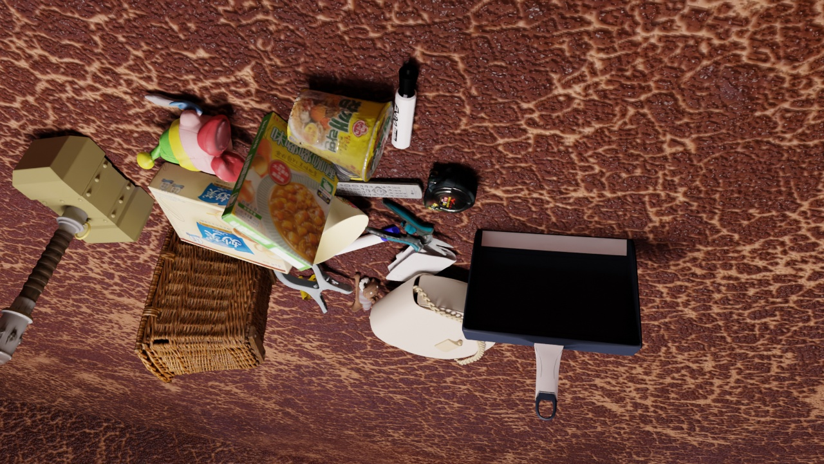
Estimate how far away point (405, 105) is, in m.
0.695
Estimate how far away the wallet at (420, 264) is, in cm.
100.7
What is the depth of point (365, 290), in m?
1.107
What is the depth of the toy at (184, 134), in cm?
79.0
